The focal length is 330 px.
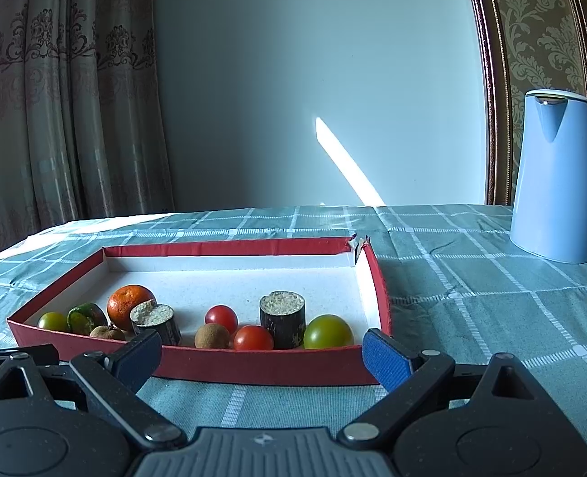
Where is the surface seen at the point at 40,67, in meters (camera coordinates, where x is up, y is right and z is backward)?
(0.527, -0.735, -0.699)

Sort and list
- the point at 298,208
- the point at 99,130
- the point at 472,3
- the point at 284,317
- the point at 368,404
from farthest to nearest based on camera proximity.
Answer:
the point at 99,130 > the point at 472,3 > the point at 298,208 > the point at 284,317 > the point at 368,404

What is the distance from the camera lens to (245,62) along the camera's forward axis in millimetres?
1135

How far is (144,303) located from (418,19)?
44.62 inches

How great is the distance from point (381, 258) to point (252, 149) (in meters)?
0.941

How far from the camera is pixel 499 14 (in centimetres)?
70.5

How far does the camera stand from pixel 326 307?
30.1cm

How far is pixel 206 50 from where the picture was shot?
3.816 ft

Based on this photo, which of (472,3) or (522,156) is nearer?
(522,156)

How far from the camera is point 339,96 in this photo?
1.066 m

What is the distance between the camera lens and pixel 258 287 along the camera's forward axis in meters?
0.344

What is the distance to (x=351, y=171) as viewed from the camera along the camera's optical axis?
44.66 inches

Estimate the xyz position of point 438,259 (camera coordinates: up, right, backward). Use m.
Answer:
(-0.025, 0.179, -0.389)

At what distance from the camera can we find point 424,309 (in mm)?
285

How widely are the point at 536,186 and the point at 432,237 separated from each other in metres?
0.179

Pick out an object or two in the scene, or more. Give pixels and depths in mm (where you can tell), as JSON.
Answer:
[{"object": "cut green fruit", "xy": [86, 318], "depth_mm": 232}, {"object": "blue jug", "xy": [554, 176]}, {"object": "red box", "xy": [266, 369], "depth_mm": 200}]

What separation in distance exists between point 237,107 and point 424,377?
1.266 meters

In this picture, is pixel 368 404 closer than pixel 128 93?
Yes
